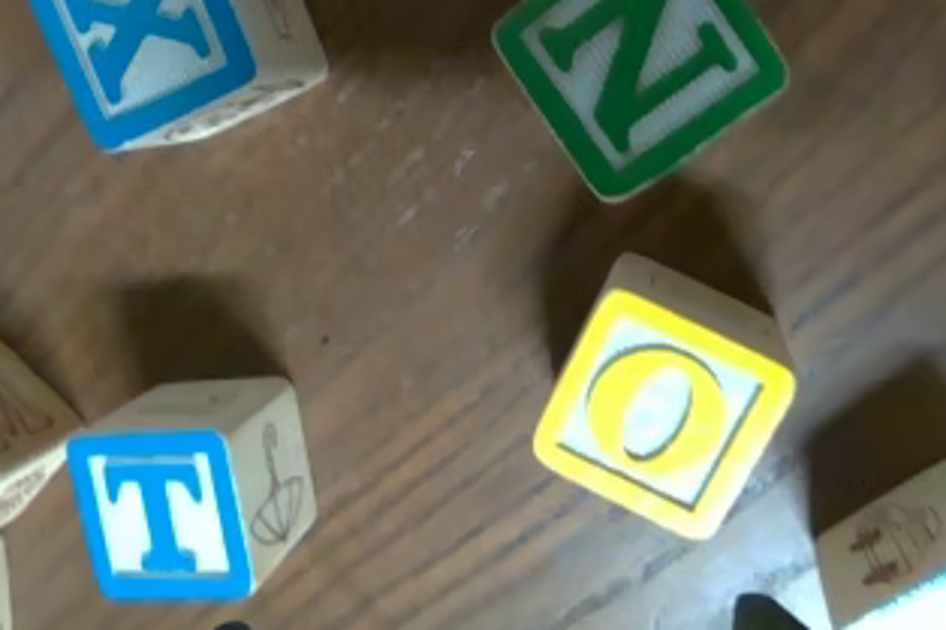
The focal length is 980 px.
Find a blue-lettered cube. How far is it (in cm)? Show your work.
Position in the image: (188, 465)
Opposite edges: (81, 512), (310, 474)
Span in pixels = √((310 − 81)² + (512 − 474)²) = 232 px
Physical span ≈ 4.1 cm
Distance from the camera = focal length × physical span / span in pixels = 980 × 4.1 / 232 = 17.3 cm
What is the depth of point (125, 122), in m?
0.148
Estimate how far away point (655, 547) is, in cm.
17.9
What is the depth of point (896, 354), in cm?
16.1
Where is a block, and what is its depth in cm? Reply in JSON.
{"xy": [167, 7], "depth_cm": 14.2}
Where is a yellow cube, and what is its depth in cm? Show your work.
Position in the image: (670, 402)
Opposite edges: (573, 349), (764, 445)
Span in pixels = √((764 − 573)² + (445 − 349)²) = 214 px
Physical span ≈ 3.0 cm
Distance from the camera = focal length × physical span / span in pixels = 980 × 3.0 / 214 = 13.7 cm
